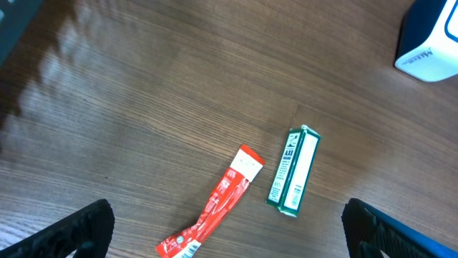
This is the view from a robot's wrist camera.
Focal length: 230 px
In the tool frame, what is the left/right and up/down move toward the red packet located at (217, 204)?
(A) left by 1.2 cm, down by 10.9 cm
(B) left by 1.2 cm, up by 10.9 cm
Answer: A
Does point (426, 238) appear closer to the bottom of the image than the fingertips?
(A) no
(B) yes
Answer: B
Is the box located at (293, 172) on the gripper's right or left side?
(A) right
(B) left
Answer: A
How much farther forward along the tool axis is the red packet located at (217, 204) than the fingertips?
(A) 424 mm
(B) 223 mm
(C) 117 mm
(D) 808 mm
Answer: C
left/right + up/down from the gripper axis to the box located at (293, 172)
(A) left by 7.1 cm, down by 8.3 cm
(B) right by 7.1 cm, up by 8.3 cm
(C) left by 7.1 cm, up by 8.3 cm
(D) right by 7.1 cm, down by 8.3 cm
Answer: D
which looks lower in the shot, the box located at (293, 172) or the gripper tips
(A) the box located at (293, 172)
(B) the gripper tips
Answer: B
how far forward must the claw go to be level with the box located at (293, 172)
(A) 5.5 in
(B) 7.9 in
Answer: A
